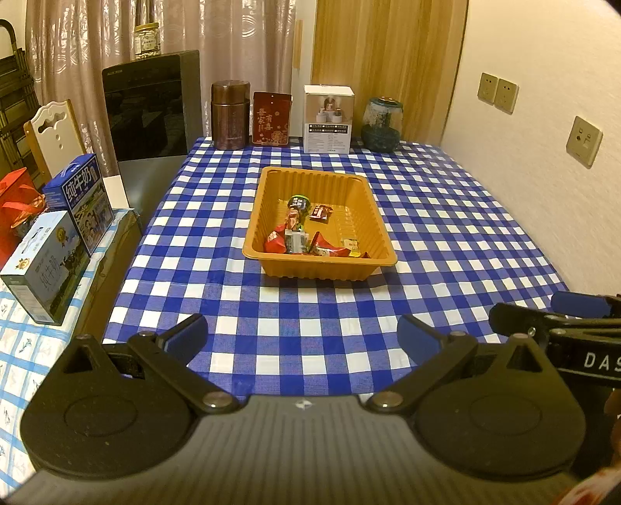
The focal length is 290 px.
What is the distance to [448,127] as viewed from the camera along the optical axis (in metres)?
0.902

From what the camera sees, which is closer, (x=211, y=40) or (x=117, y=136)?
(x=117, y=136)

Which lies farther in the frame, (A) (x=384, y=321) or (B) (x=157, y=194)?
(B) (x=157, y=194)

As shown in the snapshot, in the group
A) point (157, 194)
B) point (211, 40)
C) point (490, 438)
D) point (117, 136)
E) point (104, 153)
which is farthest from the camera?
point (104, 153)

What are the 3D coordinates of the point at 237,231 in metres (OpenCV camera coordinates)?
(-0.116, -0.025, 0.515)

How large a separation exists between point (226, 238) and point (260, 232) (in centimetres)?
8.7

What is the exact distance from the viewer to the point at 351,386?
1.010ft

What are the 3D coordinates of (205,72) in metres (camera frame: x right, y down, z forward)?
(-0.571, -1.028, 1.427)

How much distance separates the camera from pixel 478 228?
0.581 metres

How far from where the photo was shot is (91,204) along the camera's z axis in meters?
0.789

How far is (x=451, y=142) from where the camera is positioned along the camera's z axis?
2.949ft

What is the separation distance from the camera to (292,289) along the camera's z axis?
0.420 metres

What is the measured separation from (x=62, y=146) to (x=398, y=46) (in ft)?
4.994

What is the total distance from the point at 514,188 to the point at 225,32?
1.628 m

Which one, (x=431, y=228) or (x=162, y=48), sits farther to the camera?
(x=162, y=48)

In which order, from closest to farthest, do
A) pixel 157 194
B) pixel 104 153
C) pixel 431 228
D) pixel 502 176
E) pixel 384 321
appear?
pixel 384 321 → pixel 431 228 → pixel 502 176 → pixel 157 194 → pixel 104 153

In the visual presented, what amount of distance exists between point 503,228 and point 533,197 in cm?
12.6

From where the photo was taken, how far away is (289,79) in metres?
1.517

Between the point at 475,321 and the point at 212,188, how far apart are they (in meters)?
0.586

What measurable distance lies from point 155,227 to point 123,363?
488 mm

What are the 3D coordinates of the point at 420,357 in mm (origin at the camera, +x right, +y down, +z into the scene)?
(50, 48, 109)

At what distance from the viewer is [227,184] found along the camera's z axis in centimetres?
64.3

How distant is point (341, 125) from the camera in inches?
29.92
